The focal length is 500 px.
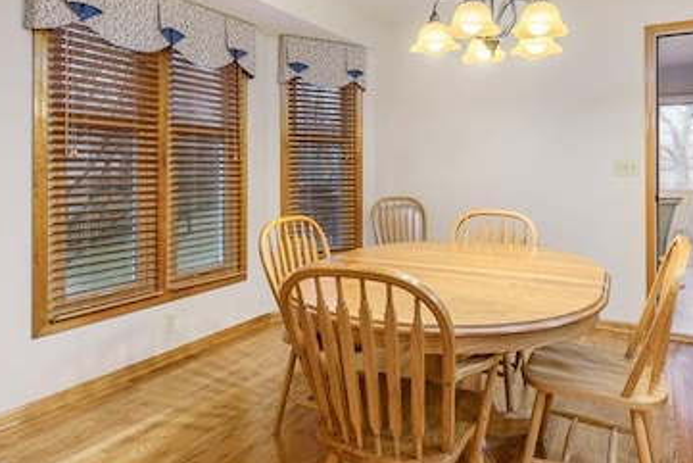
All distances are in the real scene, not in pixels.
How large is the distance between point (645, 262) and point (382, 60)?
2.56 meters

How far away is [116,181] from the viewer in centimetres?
276

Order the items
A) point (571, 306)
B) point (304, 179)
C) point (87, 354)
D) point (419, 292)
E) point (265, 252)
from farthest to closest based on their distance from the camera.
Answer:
point (304, 179), point (87, 354), point (265, 252), point (571, 306), point (419, 292)

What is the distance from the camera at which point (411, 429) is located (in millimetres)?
1356

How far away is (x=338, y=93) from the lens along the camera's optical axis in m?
3.96

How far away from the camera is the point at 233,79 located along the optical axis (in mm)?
3372

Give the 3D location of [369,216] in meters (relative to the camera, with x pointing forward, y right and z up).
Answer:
(4.19, 0.21, 0.16)

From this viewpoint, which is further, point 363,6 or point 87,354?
point 363,6

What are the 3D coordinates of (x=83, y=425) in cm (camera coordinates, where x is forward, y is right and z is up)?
(242, -115, -83)

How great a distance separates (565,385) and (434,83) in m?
2.90

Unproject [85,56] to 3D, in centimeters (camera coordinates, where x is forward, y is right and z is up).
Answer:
(253, -133, 91)

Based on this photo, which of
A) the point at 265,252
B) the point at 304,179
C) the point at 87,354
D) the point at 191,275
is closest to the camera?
the point at 265,252

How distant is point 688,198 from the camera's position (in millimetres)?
4376

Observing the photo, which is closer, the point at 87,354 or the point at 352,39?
the point at 87,354

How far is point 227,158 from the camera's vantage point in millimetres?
3411

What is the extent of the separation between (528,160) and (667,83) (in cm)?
335

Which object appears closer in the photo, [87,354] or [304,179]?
[87,354]

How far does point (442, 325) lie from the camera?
1171mm

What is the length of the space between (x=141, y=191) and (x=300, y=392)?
142 cm

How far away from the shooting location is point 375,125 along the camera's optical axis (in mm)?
4206

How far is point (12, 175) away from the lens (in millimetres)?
2330

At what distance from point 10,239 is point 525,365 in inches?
88.8

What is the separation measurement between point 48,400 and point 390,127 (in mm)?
2961
